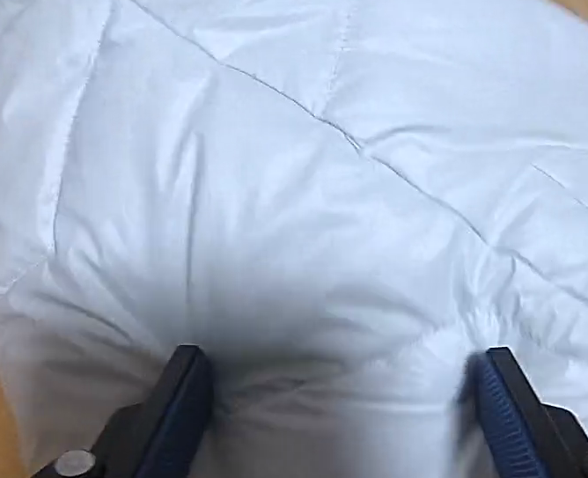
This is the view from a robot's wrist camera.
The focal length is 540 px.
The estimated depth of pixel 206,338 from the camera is 116 mm.
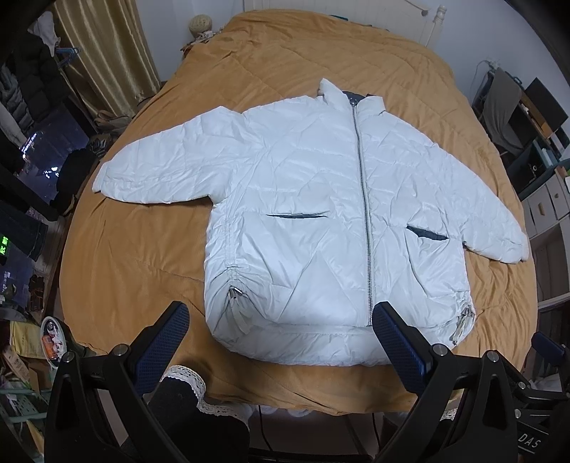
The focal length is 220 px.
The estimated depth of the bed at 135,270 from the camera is 399 mm.
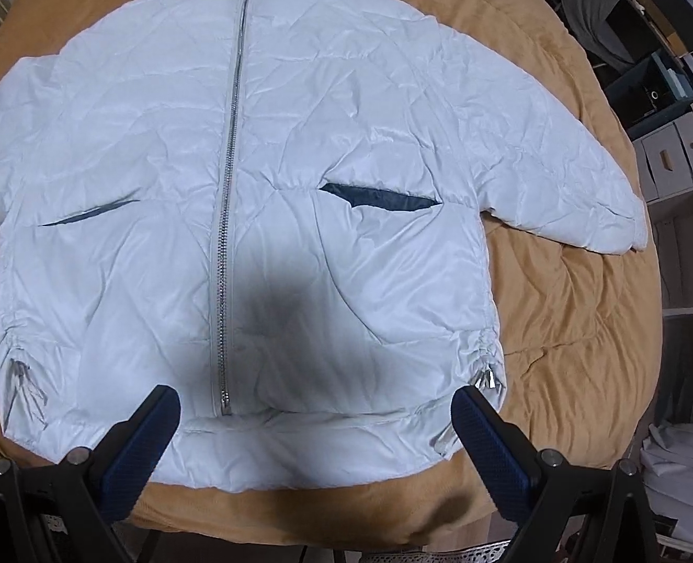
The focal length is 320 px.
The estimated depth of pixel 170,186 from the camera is 284 mm.
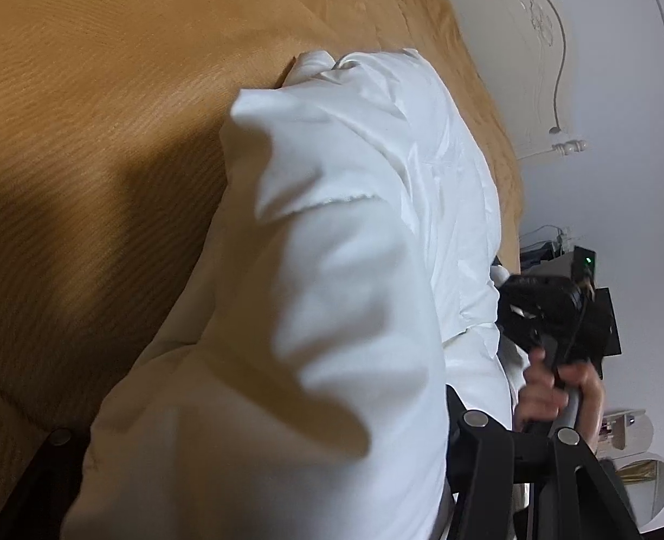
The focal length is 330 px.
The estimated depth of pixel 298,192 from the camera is 78 mm.
